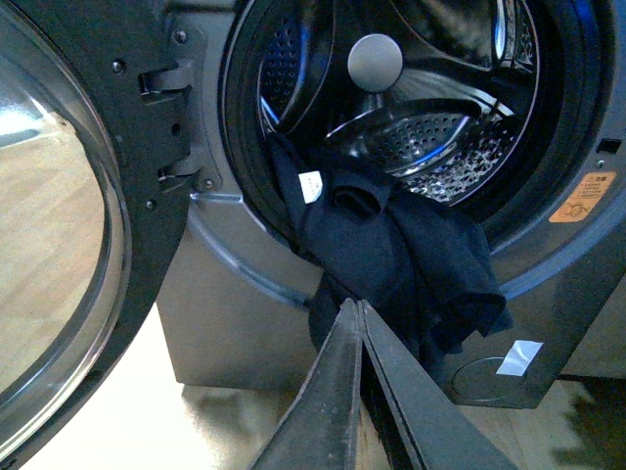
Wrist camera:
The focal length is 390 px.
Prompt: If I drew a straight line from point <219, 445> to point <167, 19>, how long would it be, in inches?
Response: Approx. 23.4 in.

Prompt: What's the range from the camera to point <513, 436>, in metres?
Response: Approx. 0.654 m.

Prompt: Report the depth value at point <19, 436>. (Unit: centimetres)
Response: Approx. 29.1 cm.

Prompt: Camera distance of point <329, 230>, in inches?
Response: Approx. 17.8 in.

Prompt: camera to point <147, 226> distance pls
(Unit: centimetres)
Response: Approx. 37.4 cm.

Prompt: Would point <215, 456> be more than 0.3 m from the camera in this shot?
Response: Yes.

